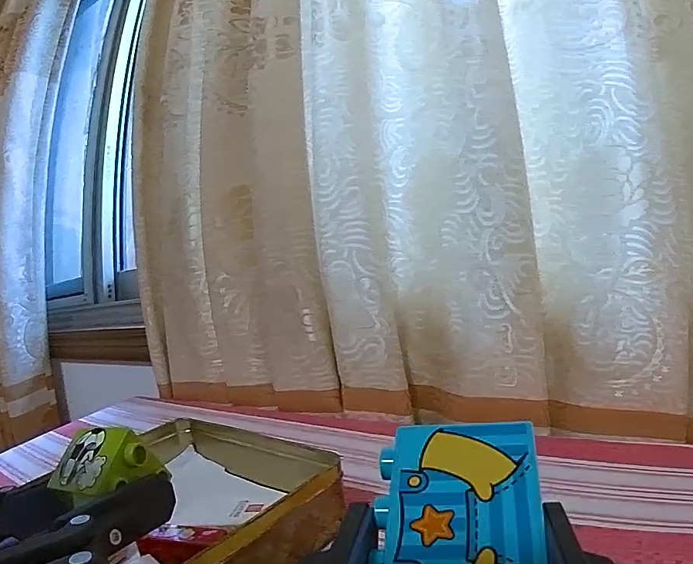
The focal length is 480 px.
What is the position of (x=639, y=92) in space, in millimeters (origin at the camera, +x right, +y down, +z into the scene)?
(264, -204, 373)

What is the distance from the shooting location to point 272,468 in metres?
0.365

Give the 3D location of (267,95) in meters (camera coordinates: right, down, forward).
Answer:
(-0.108, -0.237, 0.562)

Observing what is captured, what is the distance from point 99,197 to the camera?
962 millimetres

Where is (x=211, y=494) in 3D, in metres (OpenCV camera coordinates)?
(-0.120, 0.168, 0.358)

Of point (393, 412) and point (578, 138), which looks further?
point (393, 412)

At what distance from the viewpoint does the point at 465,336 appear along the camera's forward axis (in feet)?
1.603

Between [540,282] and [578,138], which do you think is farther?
[540,282]

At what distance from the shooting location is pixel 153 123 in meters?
0.663

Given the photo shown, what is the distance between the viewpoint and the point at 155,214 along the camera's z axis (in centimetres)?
67.5

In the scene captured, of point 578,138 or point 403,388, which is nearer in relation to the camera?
point 578,138

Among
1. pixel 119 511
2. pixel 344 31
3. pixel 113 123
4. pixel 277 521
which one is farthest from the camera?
pixel 113 123

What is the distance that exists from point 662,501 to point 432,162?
0.408 metres

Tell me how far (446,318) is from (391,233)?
122 millimetres

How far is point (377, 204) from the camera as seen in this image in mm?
536

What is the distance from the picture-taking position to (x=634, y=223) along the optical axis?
0.395m

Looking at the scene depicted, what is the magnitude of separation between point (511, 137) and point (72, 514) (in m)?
0.462

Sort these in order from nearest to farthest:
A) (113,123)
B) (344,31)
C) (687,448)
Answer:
(687,448) → (344,31) → (113,123)

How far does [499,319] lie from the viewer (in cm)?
46.4

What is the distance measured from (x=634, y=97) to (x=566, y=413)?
0.344 m

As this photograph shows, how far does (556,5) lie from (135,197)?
0.622 meters

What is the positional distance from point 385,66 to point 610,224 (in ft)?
1.096

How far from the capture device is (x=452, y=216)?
486mm
